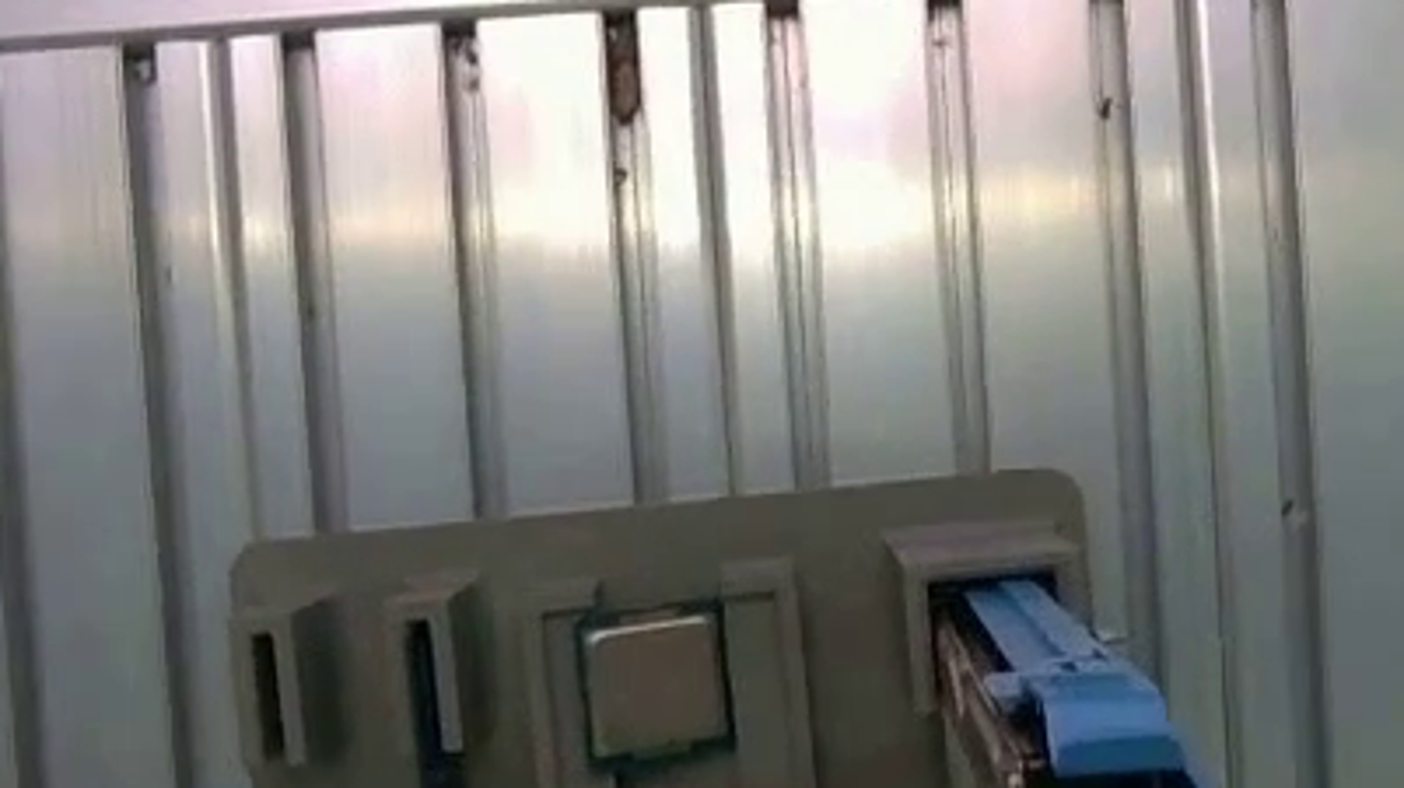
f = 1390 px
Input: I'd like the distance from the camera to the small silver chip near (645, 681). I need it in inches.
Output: 12.8 inches
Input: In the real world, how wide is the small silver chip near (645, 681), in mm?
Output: 32 millimeters
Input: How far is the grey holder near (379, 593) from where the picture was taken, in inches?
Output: 13.2 inches
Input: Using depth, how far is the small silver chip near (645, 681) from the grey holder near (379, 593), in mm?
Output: 69 millimeters
